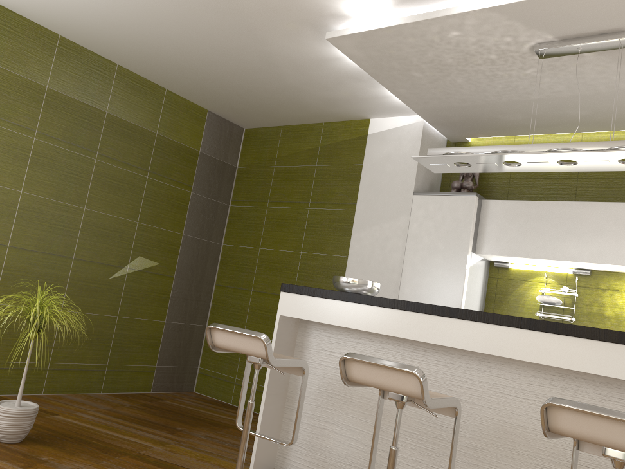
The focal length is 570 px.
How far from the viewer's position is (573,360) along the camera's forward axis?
248cm

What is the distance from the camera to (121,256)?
16.3ft

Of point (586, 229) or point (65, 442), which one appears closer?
point (65, 442)

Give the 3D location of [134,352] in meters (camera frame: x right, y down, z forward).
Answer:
(-1.59, 1.06, 5.12)

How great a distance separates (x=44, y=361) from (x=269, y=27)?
3052 millimetres

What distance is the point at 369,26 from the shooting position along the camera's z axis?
3.35 metres

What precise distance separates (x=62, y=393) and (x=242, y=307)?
5.65 ft

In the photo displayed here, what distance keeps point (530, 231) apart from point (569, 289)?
0.54m

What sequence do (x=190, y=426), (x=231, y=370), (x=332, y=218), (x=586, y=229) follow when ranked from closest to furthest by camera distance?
(x=586, y=229) → (x=190, y=426) → (x=332, y=218) → (x=231, y=370)

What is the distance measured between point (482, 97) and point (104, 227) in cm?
319

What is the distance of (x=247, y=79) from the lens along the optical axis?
4.66 m

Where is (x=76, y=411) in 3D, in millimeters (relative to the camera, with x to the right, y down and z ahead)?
(-1703, 1278, 4136)

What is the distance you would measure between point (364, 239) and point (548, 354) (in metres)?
2.45

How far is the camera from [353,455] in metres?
3.25

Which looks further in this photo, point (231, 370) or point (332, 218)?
point (231, 370)

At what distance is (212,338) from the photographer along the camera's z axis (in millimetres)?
2960

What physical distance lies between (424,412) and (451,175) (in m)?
2.53

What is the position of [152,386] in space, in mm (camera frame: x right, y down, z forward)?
(-1479, 1404, 5293)

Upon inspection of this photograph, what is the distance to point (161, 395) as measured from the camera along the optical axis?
17.2 ft

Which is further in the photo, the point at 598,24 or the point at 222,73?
the point at 222,73

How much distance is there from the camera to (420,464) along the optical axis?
9.86 feet

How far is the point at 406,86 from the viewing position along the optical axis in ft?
13.3

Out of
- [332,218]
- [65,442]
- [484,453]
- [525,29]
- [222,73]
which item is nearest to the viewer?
[484,453]
